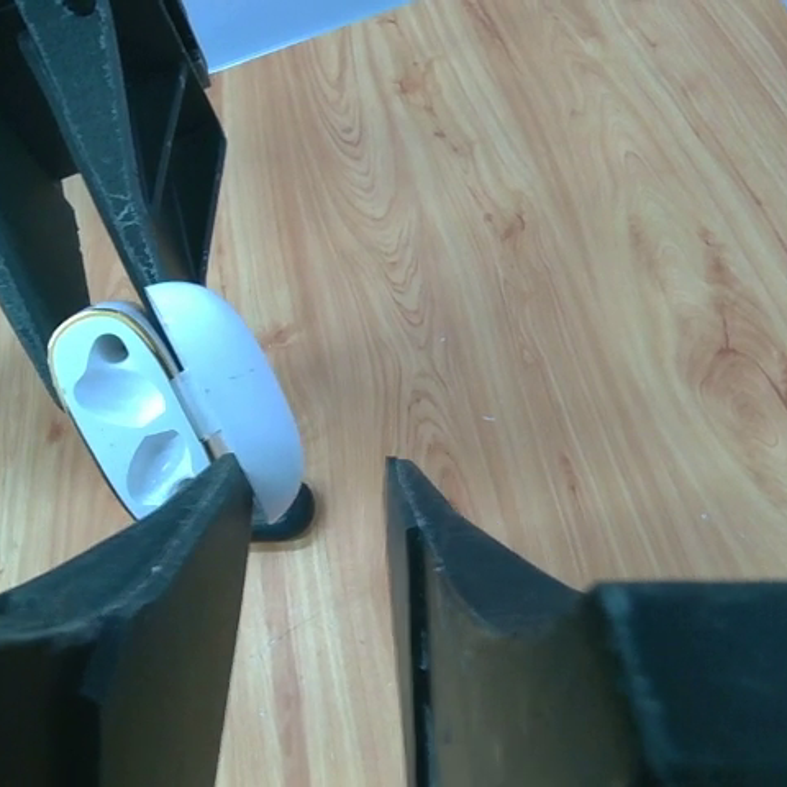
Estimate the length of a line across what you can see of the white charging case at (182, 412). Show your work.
Real size ~ 4.1 cm
Edges: (95, 459), (269, 367)
Apparent size = sqrt((269 - 95)**2 + (459 - 367)**2) = 197 px
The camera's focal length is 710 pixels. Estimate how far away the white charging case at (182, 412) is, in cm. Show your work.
Depth = focal length * real size / apparent size = 710 * 4.1 / 197 = 14.8 cm
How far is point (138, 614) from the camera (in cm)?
7.4
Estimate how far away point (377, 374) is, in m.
0.455
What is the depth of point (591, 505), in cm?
38.0
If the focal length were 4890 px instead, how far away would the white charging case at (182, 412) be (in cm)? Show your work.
Depth = focal length * real size / apparent size = 4890 * 4.1 / 197 = 101.8 cm
